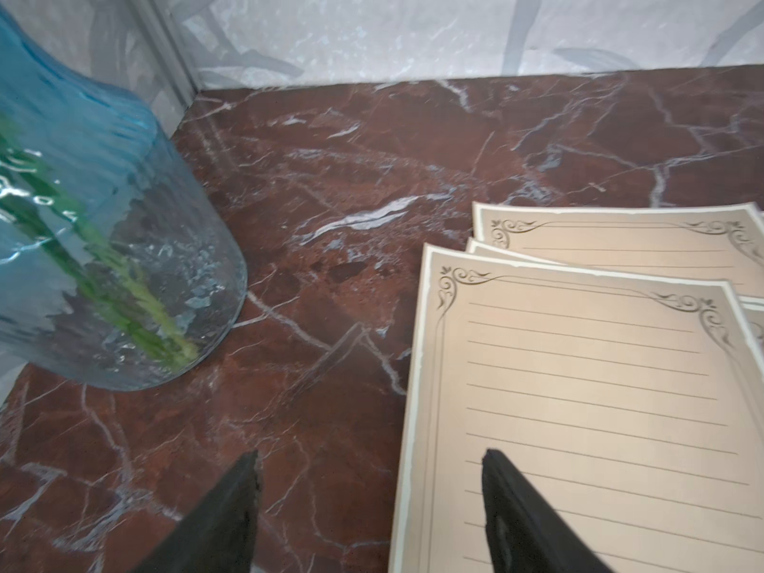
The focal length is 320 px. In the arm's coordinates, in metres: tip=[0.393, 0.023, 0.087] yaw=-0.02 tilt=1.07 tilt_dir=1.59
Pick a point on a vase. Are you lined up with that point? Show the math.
Vase: at (78, 257)
Spot straight below the gripper: (384, 487)
Gap right in the image ≈ -0.112 m
Gap up in the image ≈ 0.067 m
Image right, in the arm's axes = (cos(yaw), sin(yaw)) = (cos(-0.02), sin(-0.02)) = (1.000, -0.020)
Image up, in the arm's axes = (-sin(yaw), cos(yaw)) = (0.020, 1.000)
Move = gap right · image right + gap up · image up = -0.112 · (1.000, -0.020) + 0.067 · (0.020, 1.000) = (-0.111, 0.069) m
New position = tip + move = (0.393, 0.023) + (-0.111, 0.069) = (0.282, 0.092) m
Distance to move = √((-0.111)² + 0.069²) = 0.131 m
Lined up (within 0.02 m)? 0.131 ≥ 0.02, so no
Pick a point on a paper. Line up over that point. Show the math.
Paper: at (715, 241)
Spot straight below the gripper: (384, 487)
Gap right in the image ≈ 0.221 m
Gap up in the image ≈ 0.127 m
Image right, in the arm's axes = (cos(yaw), sin(yaw)) = (cos(-0.02), sin(-0.02)) = (1.000, -0.020)
Image up, in the arm's axes = (-sin(yaw), cos(yaw)) = (0.020, 1.000)
Move = gap right · image right + gap up · image up = 0.221 · (1.000, -0.020) + 0.127 · (0.020, 1.000) = (0.224, 0.123) m
New position = tip + move = (0.393, 0.023) + (0.224, 0.123) = (0.617, 0.146) m
Distance to move = √(0.224² + 0.123²) = 0.256 m
Lined up before the move (within 0.02 m)? 0.256 ≥ 0.02, so no
